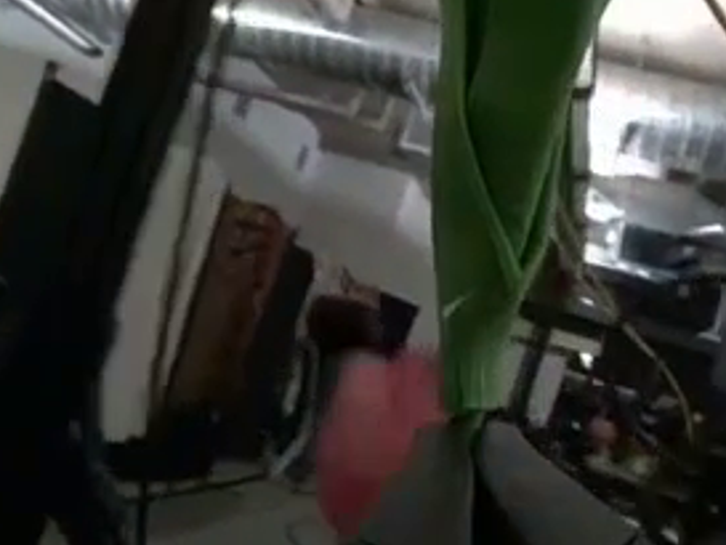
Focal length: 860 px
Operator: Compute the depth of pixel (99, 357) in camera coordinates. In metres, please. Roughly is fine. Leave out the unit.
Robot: 0.4
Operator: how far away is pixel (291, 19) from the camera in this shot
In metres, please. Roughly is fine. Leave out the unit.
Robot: 4.8
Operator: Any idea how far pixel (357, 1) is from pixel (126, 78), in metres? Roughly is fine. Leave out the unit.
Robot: 4.5
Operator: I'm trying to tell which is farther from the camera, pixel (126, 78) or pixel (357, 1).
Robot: pixel (357, 1)
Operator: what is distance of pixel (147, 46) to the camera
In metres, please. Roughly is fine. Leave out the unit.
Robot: 0.5
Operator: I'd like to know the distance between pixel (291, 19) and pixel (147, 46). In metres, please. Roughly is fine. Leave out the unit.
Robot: 4.6
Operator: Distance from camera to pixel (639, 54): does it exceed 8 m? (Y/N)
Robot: N
